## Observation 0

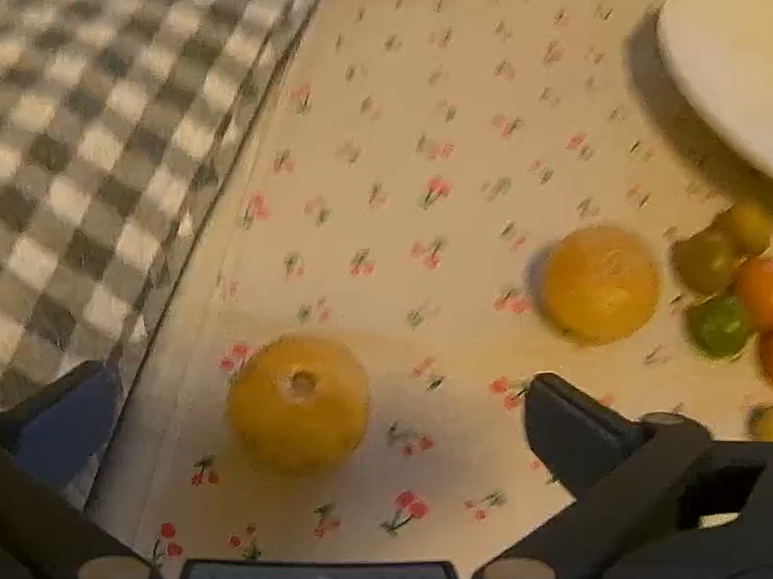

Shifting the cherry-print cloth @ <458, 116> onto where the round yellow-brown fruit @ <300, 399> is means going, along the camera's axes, 8.2 cm left, 11.5 cm down and 13.5 cm back.
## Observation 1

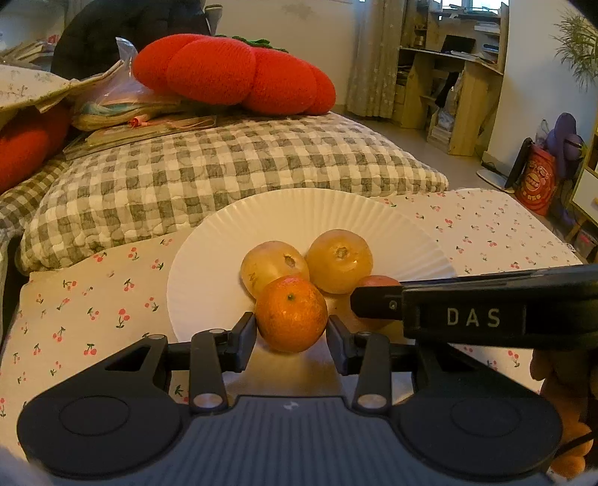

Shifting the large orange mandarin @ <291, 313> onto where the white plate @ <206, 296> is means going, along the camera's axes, 5.8 cm left, 0.0 cm up and 4.9 cm forward.
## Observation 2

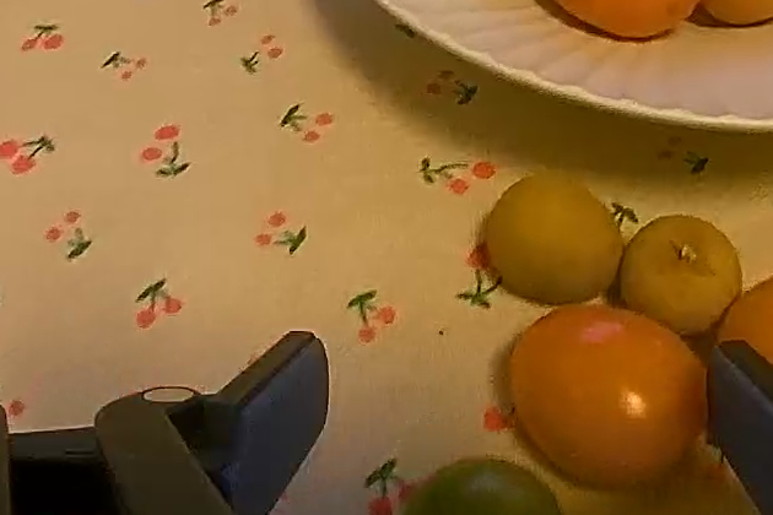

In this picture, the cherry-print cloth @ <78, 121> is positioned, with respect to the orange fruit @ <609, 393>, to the left.
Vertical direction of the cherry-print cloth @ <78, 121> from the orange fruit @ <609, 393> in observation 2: up
